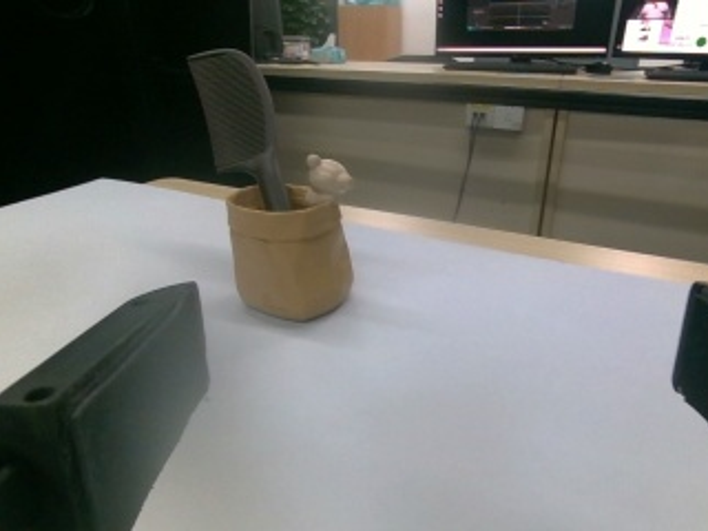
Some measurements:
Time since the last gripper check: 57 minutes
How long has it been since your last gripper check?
57 minutes
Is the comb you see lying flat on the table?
No, it's standing in the holder
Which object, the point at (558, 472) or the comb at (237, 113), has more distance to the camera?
The comb at (237, 113)
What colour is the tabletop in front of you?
White
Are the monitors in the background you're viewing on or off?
They are on
